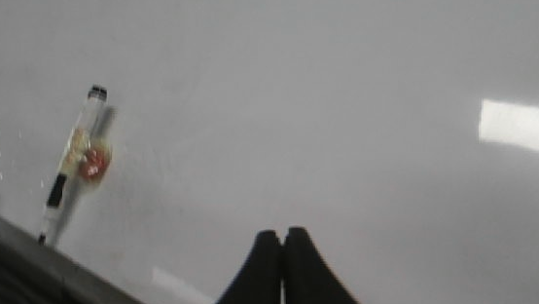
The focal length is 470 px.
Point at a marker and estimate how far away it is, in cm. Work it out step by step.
Pixel: (72, 162)
Endpoints: (40, 244), (100, 86)
Size in pixels = √((100 - 40)² + (244 - 86)²) = 169 px
Real size ≈ 14.4 cm
Depth = focal length × real size / size in pixels = 470 × 14.4 / 169 = 40.0 cm
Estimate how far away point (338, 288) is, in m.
0.08
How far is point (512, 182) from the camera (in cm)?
27.0
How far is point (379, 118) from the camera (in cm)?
31.6
